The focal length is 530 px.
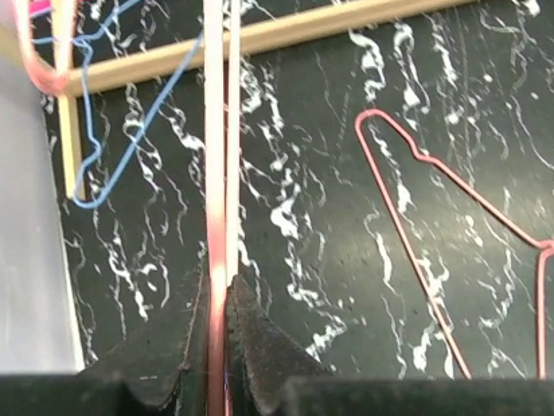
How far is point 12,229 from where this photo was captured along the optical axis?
538mm

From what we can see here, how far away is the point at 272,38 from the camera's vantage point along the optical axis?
0.59 meters

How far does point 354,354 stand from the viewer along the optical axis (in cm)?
54.3

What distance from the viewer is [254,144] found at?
595 mm

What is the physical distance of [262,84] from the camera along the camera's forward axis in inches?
23.90

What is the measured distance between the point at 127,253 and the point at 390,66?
0.36 m

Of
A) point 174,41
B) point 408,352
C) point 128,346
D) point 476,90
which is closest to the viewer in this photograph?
point 128,346

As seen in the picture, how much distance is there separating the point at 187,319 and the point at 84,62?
0.62 m

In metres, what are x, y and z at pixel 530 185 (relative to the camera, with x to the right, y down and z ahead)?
(0.253, -0.023, 0.554)

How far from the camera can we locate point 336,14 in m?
0.57

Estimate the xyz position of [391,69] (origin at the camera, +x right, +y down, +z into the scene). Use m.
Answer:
(0.124, -0.151, 0.593)

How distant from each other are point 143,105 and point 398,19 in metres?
0.31

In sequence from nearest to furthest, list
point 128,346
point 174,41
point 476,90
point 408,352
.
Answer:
point 128,346 < point 408,352 < point 476,90 < point 174,41

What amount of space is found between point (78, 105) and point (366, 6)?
352 millimetres

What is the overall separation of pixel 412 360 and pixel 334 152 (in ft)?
0.75

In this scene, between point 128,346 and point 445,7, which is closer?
point 128,346

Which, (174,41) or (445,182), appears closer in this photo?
(445,182)

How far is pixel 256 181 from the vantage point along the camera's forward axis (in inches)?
23.14

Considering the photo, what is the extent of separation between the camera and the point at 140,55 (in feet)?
1.91

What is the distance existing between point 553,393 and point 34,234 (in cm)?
61.7

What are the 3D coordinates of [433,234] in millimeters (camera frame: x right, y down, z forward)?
(159, 28, 556)

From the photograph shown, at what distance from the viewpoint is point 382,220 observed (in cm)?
56.4
